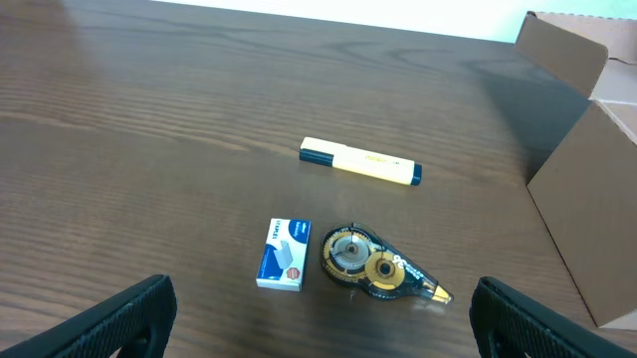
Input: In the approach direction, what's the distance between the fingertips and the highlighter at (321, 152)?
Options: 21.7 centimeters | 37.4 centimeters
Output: 21.7 centimeters
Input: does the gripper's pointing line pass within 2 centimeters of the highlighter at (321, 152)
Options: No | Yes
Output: No
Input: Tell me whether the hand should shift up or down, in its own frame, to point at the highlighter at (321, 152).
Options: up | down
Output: down
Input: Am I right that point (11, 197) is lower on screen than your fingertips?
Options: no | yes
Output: no
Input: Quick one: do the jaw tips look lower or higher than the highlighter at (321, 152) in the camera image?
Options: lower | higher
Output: lower
